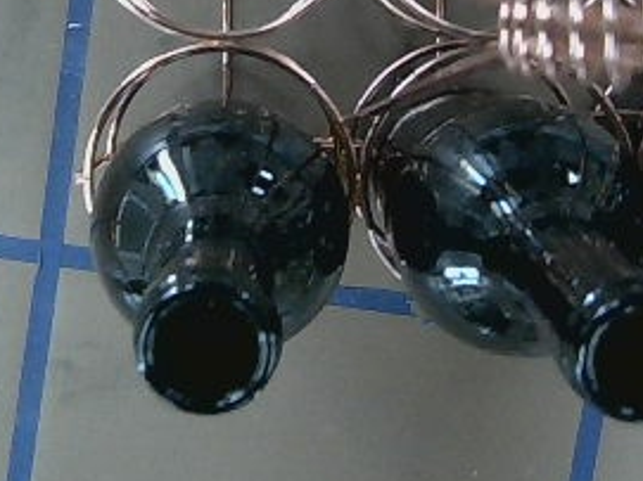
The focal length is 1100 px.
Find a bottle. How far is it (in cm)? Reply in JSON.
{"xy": [224, 290], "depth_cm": 20.2}
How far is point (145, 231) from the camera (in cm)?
28.0
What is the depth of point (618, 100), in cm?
37.2
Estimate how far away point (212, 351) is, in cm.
20.3
